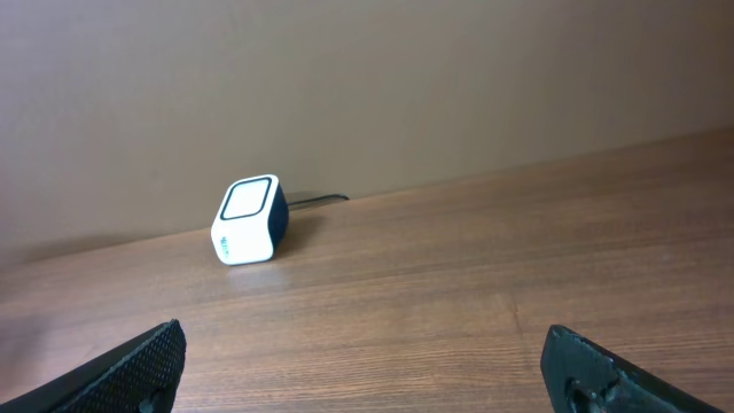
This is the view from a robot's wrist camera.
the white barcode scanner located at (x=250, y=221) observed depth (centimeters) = 51
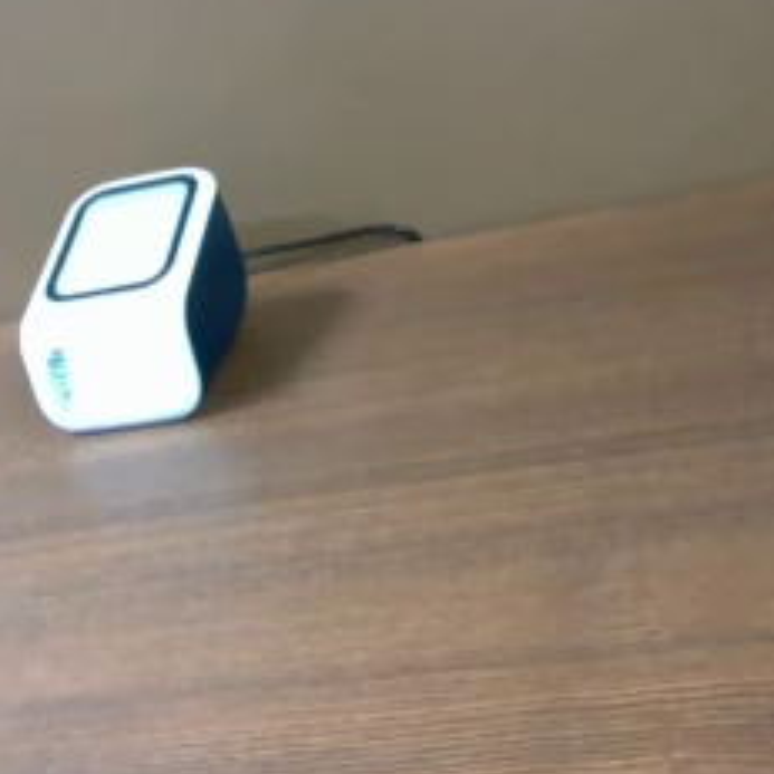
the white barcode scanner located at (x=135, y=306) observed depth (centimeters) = 51
